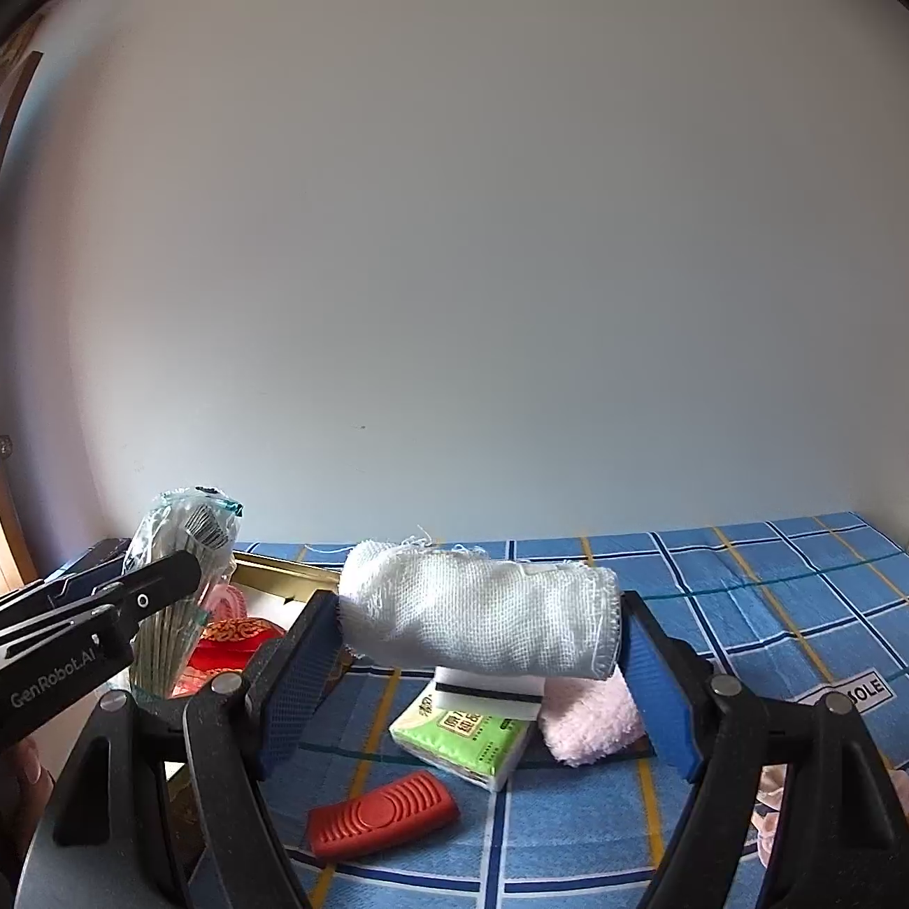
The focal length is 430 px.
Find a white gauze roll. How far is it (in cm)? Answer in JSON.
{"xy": [416, 607], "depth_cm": 10.6}
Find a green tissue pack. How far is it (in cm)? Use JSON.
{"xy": [477, 749], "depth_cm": 19.0}
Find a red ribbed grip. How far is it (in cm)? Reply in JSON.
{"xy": [412, 806], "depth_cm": 16.6}
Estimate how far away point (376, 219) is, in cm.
37.2
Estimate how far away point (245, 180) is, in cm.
35.9
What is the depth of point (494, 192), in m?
0.355
